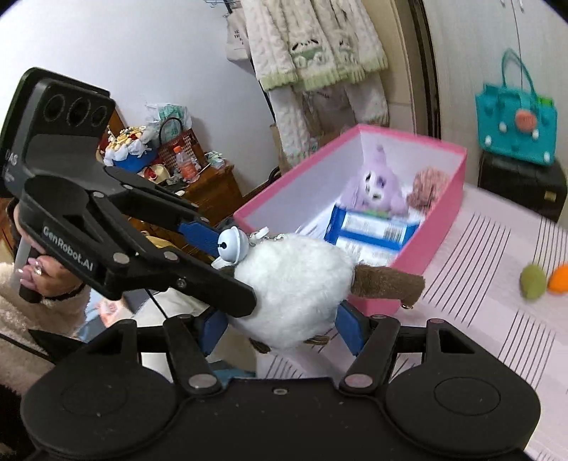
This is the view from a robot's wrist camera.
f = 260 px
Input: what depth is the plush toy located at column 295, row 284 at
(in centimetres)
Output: Estimated at 13 centimetres.
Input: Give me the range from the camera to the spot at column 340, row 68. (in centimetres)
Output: Estimated at 83 centimetres.
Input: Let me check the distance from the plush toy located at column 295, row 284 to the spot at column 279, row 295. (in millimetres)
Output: 10 millimetres
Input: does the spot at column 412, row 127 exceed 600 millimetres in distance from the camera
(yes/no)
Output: yes
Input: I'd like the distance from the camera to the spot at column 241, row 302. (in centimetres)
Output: 13 centimetres or so.
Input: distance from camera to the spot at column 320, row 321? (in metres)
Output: Around 0.14 metres.
